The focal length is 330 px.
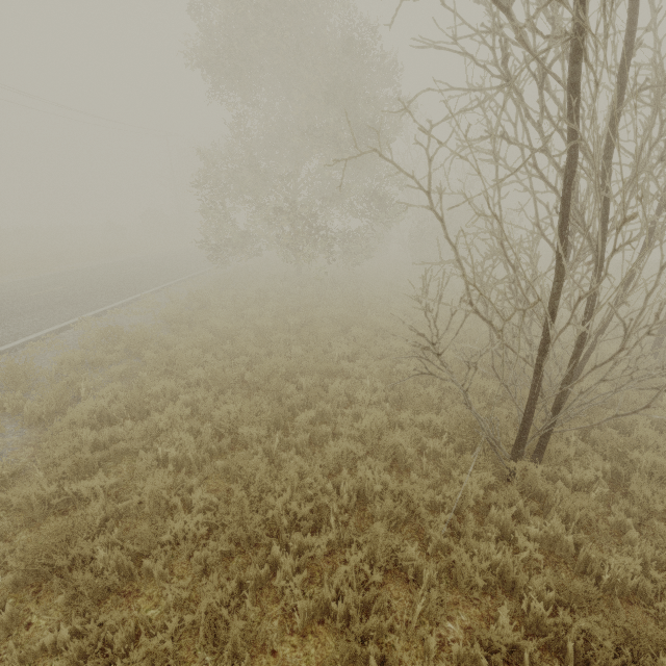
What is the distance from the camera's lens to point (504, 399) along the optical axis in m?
7.26

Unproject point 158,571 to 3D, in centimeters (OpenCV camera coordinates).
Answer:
(-196, 269, 375)

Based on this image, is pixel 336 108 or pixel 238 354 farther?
pixel 336 108

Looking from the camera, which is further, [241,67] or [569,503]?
[241,67]

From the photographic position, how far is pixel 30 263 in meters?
19.1

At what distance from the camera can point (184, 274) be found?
1950 centimetres

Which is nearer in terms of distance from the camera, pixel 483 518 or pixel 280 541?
pixel 280 541

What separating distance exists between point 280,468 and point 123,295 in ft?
41.6

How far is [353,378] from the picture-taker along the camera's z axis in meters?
8.02

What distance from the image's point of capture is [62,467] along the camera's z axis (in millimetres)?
4598

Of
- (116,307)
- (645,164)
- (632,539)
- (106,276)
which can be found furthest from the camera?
(106,276)

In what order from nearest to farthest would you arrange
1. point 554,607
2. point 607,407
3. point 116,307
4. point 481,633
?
point 481,633, point 554,607, point 607,407, point 116,307

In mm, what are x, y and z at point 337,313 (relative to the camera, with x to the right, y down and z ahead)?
(178, -730, 12633)

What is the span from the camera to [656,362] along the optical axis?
955 centimetres

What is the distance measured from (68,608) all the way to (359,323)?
9676 mm

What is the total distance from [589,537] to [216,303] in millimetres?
12685

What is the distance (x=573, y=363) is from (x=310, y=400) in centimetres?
476

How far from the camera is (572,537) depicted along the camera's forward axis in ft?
14.0

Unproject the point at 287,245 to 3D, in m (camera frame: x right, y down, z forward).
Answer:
(-2.06, -4.01, 15.18)
